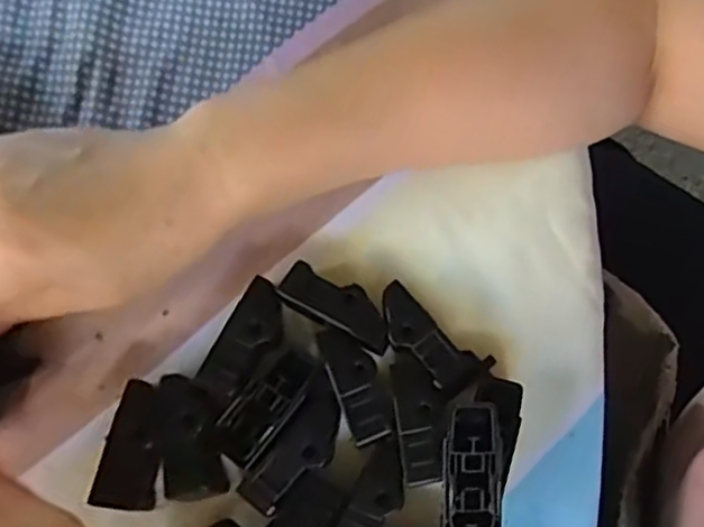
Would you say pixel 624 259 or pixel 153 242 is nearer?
pixel 153 242

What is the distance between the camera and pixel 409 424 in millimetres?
292

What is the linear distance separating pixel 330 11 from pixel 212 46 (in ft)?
0.20

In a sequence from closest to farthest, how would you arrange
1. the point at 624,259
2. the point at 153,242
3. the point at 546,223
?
1. the point at 153,242
2. the point at 546,223
3. the point at 624,259

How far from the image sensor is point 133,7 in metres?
0.40

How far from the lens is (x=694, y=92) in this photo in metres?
0.29

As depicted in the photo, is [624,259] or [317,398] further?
[624,259]

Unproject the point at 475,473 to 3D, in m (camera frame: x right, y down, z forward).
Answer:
(0.047, 0.080, 0.271)

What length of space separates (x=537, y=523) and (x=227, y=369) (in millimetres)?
140

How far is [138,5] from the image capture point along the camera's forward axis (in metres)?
0.40

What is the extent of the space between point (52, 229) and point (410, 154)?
137 mm

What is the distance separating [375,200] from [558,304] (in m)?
0.09

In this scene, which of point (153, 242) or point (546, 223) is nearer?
point (153, 242)

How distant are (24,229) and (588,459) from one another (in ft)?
0.76

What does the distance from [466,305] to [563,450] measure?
0.08 m

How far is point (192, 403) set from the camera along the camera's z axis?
0.31 metres

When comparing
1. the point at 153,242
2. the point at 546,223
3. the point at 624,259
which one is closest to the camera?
the point at 153,242

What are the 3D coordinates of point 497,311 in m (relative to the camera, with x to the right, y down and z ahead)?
(0.066, 0.022, 0.321)

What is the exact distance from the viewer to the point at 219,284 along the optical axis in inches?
13.40

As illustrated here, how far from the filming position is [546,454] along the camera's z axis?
29.9 cm

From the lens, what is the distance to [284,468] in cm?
29.4

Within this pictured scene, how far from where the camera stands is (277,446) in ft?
0.97

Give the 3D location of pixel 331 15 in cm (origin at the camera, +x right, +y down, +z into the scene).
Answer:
(-0.6, -12.2, 37.7)
